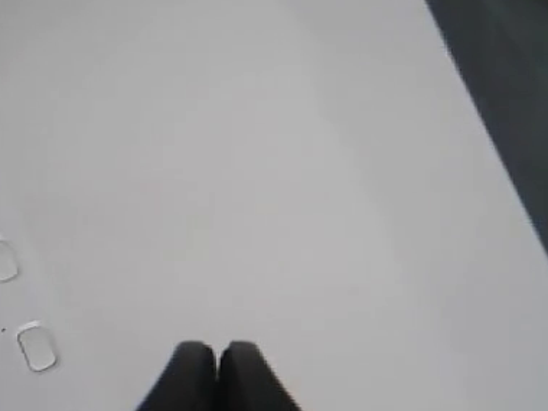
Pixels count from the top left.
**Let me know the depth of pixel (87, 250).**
Pixel (87, 250) sits about 33.9 cm away.

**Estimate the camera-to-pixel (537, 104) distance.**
Somewhere near 86.8 cm.

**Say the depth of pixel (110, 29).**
Maybe 40.4 cm.

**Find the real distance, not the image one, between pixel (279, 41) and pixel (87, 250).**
They're about 19.8 cm apart.

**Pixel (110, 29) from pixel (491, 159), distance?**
Roughly 26.5 cm.

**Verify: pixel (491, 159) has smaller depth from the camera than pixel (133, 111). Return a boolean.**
false

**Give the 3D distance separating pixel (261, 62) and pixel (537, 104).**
Roughly 52.5 cm.

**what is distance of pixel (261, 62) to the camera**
44.5 cm, roughly.

